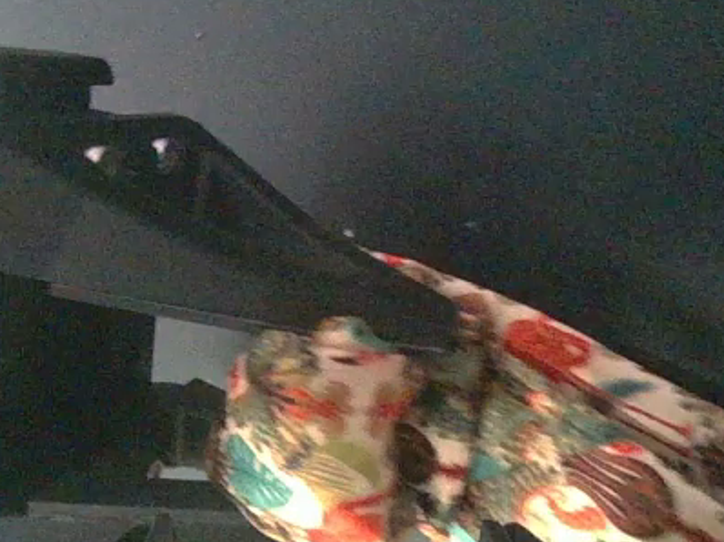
**i need the depth for the roll located at (x=324, y=439)
(Unit: inches)**
Roughly 4 inches.

**what depth is the surface at (x=84, y=50) at
(Unit: inches)**
About 10 inches from the camera.

**Camera-wise, the surface at (x=659, y=137) or the surface at (x=346, y=59), which is closer?**
The surface at (x=659, y=137) is in front.

**The surface at (x=30, y=159) — depth in inches?**
4 inches, roughly.

**depth from camera for the surface at (x=699, y=137)
(Unit: inches)**
About 4 inches.

**does the camera sit more than 3 inches from the surface at (x=59, y=495)**
yes

